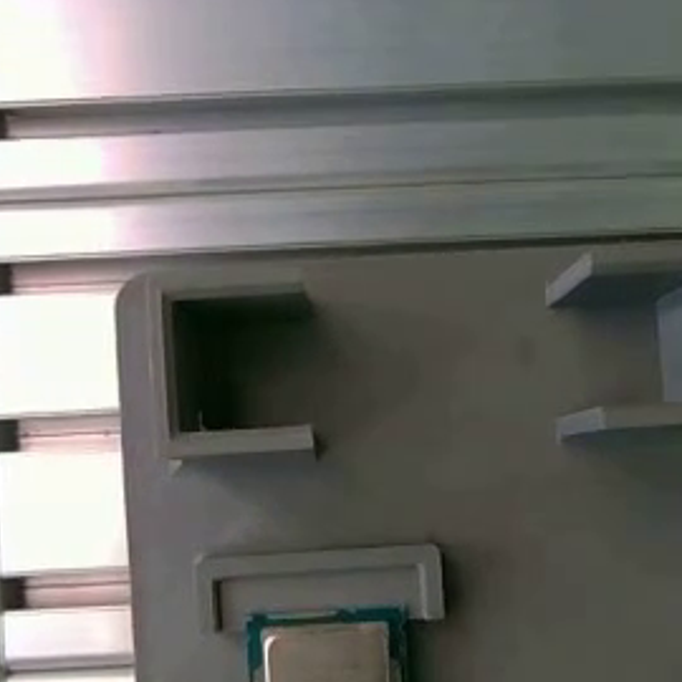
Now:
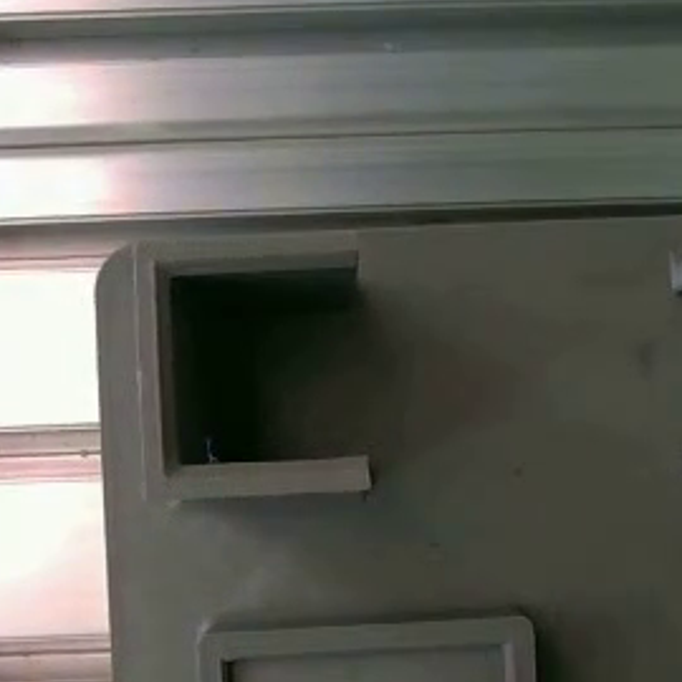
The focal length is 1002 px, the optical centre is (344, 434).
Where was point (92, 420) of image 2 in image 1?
[112, 406]
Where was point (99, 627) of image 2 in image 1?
[121, 562]
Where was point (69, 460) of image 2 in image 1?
[95, 438]
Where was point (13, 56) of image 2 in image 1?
[49, 131]
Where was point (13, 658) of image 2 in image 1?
[55, 587]
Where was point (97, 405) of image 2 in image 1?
[117, 393]
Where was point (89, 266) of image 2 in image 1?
[109, 290]
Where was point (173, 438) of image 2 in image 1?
[174, 412]
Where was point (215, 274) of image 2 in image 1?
[203, 297]
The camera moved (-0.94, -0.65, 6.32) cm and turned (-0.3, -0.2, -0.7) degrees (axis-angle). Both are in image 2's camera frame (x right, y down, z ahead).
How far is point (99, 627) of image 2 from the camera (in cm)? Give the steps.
In image 1: (121, 562)
Lens distortion: small
With the camera's turn undone = (121, 562) rotated by (0.3, 0.2, 0.7) degrees = (123, 554)
Disparity in y = 554 - 627 = -73 px
Pixels from centre = 554 - 434 = 120 px
Depth = (focal length * move down - pixels from centre * move ahead) / disparity = (1002 * (-0.65) - 120 * 6.32) / (-73) = (-651.3 - 758.4) / (-73) = -1409.7 / (-73) = 19.3 cm
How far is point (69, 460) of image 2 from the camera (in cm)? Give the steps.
In image 1: (95, 438)
Lens distortion: small
With the camera's turn undone = (95, 438) rotated by (0.3, 0.2, 0.7) degrees = (99, 430)
Disparity in x = 99 - 69 = 30 px
Pixels from centre = 99 - 344 = -245 px
Depth = (focal length * move right - pixels from centre * move ahead) / disparity = (1002 * (-0.94) - (-245) * 6.32) / 30 = (-941.88 - (-1548.4)) / 30 = 606.52 / 30 = 20.2 cm
